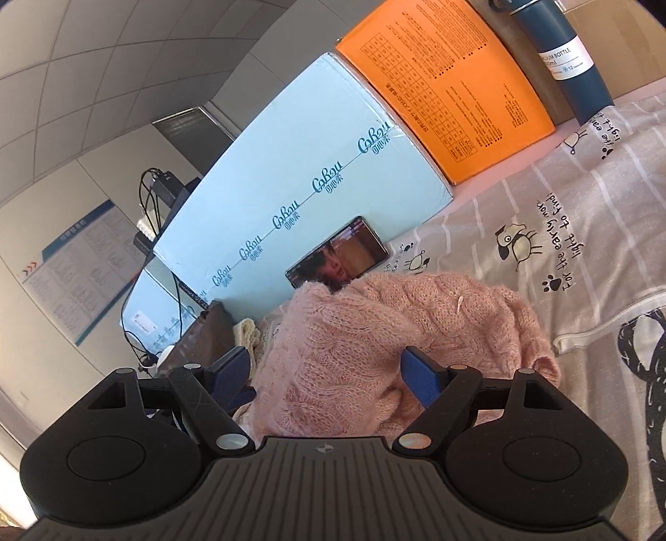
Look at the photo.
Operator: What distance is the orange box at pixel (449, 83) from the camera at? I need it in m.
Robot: About 0.34 metres.
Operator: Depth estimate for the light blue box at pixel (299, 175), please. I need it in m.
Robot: About 0.42 metres.
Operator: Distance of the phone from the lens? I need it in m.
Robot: About 0.46 metres.
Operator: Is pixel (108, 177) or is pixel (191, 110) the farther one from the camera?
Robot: Pixel (191, 110).
